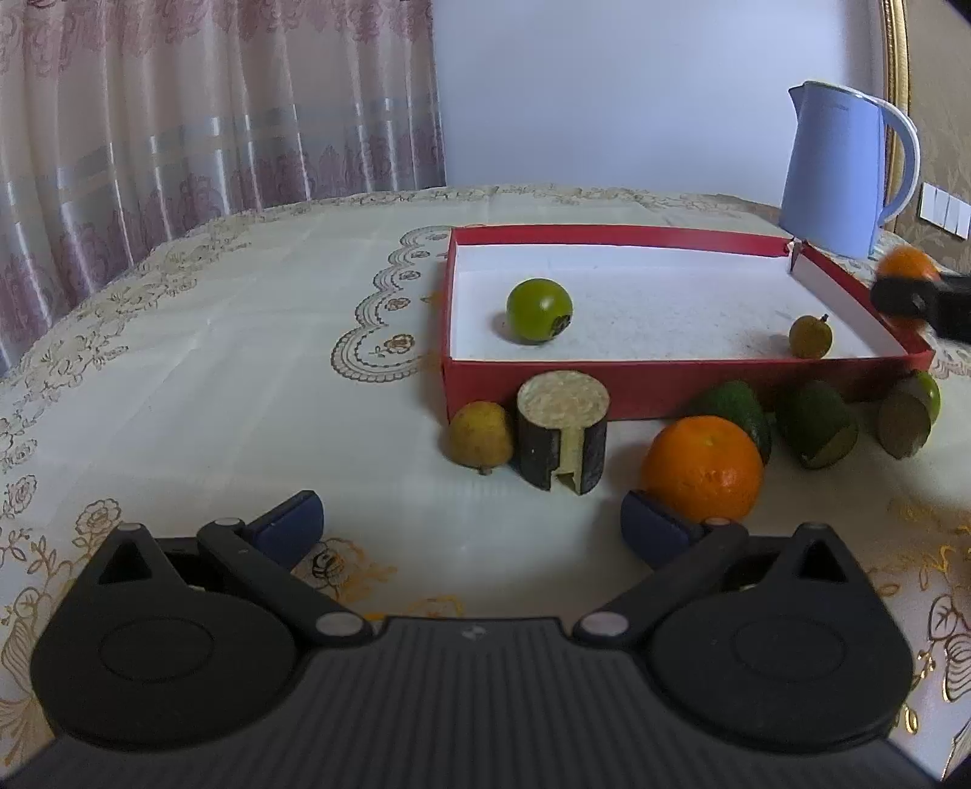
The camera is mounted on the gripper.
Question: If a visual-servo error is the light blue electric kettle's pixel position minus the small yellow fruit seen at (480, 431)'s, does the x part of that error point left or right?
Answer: right

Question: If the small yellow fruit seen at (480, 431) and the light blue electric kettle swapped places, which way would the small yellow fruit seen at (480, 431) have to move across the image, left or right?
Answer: right

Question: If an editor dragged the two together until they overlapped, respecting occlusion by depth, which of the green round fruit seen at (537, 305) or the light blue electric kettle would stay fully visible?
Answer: the green round fruit

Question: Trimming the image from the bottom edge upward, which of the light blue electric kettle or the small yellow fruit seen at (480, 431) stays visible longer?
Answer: the light blue electric kettle

